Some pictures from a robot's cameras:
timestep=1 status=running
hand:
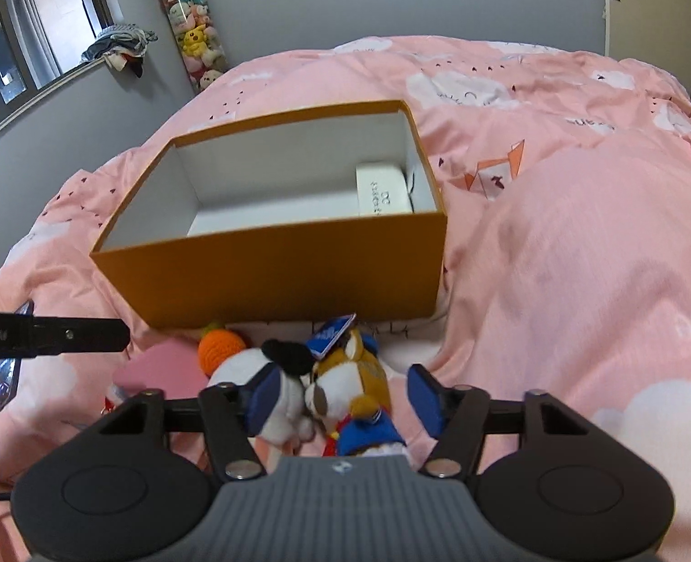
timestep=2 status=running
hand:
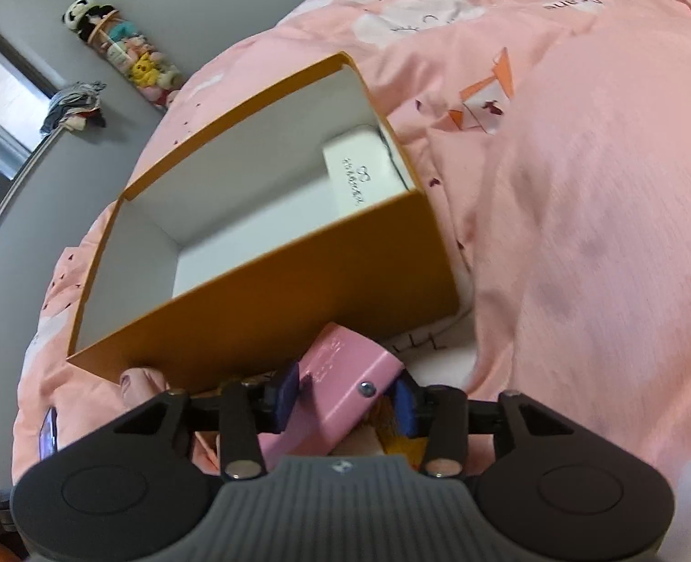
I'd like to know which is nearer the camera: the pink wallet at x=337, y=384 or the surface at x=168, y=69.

The pink wallet at x=337, y=384.

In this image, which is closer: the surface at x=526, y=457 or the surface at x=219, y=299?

The surface at x=526, y=457.

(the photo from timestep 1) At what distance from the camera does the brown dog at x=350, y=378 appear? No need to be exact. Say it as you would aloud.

Eight inches.

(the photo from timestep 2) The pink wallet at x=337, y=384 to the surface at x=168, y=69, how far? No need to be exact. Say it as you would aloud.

Eighty-eight inches.

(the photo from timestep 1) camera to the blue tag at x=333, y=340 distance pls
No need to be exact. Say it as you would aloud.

Nine inches.

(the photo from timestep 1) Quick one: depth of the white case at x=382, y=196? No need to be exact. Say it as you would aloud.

Fourteen inches.

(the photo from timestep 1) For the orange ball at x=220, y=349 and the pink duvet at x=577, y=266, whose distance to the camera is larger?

The orange ball.

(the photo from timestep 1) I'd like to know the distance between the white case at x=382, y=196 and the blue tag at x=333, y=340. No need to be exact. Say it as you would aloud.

Eight inches.

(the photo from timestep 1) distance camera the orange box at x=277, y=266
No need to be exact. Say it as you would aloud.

Ten inches.

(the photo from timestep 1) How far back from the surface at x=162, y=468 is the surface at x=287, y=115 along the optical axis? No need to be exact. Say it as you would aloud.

Twelve inches.

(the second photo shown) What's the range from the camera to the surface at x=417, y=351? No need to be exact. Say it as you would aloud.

Nine inches.

